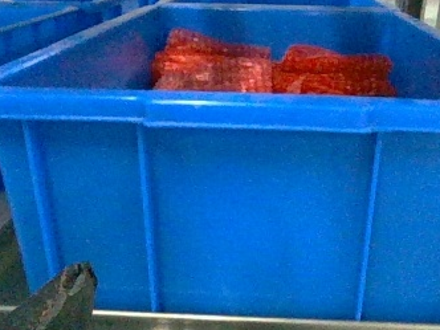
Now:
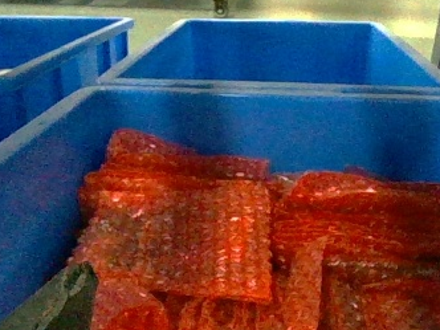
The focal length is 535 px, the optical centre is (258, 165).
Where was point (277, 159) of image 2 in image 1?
[276, 49]
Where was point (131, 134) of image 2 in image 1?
[182, 31]
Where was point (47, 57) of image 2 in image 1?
out of view
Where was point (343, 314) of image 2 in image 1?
hidden
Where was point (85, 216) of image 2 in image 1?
[154, 79]
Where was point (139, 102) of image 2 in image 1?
[185, 14]
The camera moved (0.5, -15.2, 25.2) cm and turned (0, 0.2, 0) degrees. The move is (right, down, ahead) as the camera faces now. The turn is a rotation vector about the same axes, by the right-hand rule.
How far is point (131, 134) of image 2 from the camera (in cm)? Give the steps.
Same point in image 1: (182, 31)
Lens distortion: small
Corrected for the turn = (182, 31) rotated by (0, -0.2, 0) degrees = (180, 31)
Shift in y = 31 - 134 = -103 px
Pixels from centre = 31 - 165 = -134 px
Depth = (focal length * move down - pixels from centre * move ahead) / shift = (535 * (-15.2) - (-134) * 25.2) / (-103) = (-8132 - (-3376.8)) / (-103) = -4755.2 / (-103) = 46.2 cm
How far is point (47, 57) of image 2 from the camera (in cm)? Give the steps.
Same point in image 1: out of view, so can't triangulate
Depth: about 61.2 cm
